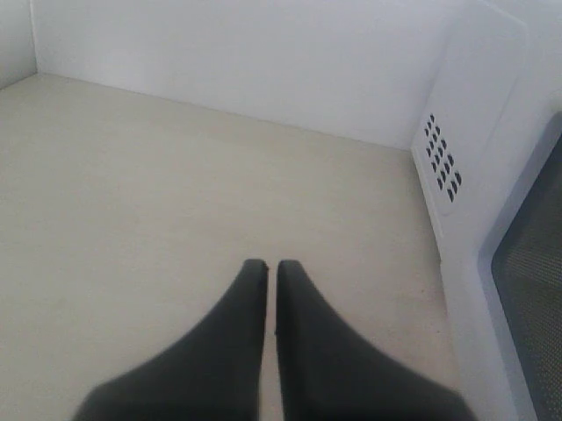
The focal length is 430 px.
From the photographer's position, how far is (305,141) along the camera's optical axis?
63.1 cm

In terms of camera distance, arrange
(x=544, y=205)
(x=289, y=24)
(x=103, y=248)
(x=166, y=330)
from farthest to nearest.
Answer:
(x=289, y=24) > (x=103, y=248) > (x=166, y=330) > (x=544, y=205)

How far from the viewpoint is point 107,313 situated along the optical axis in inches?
12.93

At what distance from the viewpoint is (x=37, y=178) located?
0.455m

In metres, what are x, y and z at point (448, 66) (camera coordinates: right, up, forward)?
(0.212, 0.157, 0.546)

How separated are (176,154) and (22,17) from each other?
1.052 feet

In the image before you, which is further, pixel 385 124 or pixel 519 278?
pixel 385 124

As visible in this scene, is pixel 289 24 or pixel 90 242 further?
pixel 289 24

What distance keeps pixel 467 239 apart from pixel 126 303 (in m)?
0.290

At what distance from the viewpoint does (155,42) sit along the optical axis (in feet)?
2.043

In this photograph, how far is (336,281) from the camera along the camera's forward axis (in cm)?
39.6

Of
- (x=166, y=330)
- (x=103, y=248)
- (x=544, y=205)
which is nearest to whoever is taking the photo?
(x=544, y=205)

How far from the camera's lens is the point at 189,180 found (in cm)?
49.7

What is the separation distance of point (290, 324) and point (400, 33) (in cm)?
55.6

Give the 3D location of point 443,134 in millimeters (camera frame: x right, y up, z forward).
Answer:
(189, 65, 503)

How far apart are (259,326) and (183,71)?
608 mm

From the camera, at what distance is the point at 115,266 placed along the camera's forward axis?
0.370 meters

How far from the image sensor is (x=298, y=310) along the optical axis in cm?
8.7

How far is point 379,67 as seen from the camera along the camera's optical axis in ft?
1.943

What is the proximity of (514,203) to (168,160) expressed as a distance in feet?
1.226

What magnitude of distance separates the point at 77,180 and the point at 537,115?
16.92 inches

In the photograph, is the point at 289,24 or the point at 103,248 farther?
the point at 289,24

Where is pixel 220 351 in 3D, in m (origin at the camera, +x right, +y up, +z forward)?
(-0.009, -0.026, 0.070)
